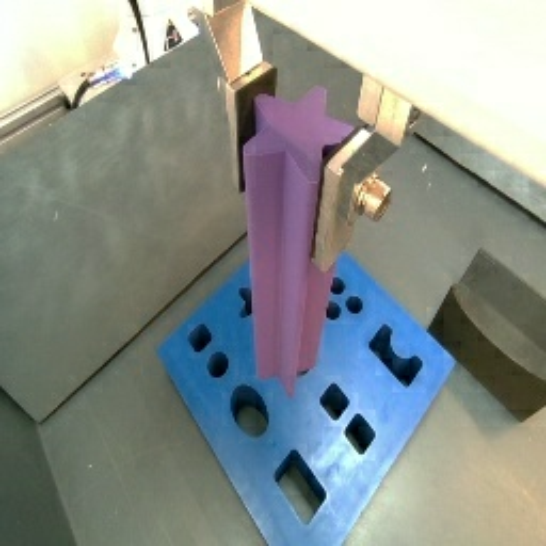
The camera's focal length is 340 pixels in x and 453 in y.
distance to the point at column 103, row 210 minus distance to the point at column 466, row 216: -10 centimetres
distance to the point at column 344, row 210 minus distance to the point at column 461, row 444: -23 centimetres
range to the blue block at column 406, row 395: 33 centimetres
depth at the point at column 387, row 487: 34 centimetres
